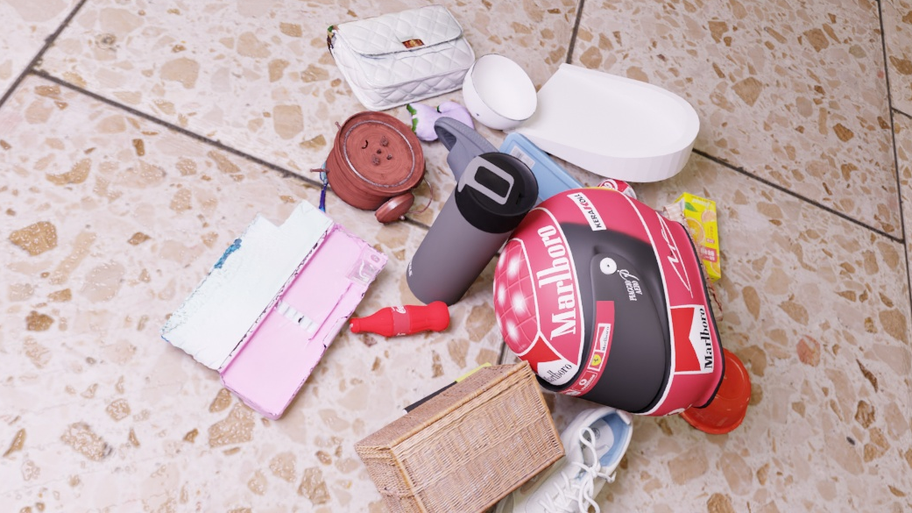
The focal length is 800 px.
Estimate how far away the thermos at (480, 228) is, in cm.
94.2
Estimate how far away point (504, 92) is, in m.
1.149
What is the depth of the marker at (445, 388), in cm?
95.5
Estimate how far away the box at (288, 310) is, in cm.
91.9
